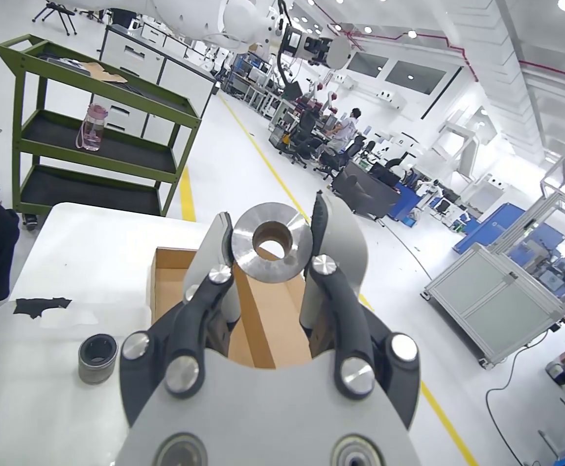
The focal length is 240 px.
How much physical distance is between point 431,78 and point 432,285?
17.621 feet

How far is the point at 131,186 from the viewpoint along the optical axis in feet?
4.62

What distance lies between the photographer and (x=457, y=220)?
5.86 m

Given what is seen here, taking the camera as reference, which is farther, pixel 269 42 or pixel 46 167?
pixel 46 167

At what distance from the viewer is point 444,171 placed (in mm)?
5417

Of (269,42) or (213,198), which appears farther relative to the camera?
(213,198)

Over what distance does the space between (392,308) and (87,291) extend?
7.143 ft

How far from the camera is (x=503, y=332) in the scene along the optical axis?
6.486 ft

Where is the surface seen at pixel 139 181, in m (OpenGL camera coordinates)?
(-1.034, 0.366, -1.633)

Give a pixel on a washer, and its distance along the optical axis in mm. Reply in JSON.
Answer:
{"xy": [248, 258], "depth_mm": 109}

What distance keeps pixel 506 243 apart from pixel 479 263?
0.33 metres

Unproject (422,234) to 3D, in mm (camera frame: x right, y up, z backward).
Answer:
(2698, -35, -4485)

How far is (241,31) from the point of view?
43.6cm

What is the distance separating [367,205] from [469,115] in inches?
150.47

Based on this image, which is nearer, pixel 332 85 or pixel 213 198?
pixel 213 198

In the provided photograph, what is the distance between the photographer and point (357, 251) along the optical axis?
4.07 inches

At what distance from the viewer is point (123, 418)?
0.35m

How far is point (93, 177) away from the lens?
127.7 cm

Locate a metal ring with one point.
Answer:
(271,245)
